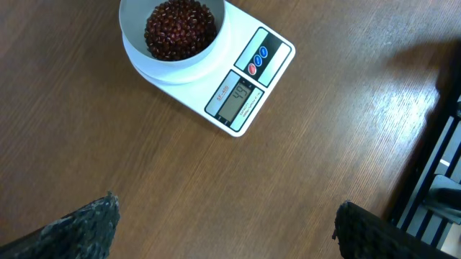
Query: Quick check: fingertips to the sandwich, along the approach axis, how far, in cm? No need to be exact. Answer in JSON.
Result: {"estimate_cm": null}
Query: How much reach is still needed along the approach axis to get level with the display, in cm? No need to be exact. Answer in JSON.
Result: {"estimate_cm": 23}
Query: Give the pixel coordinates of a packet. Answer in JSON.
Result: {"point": null}
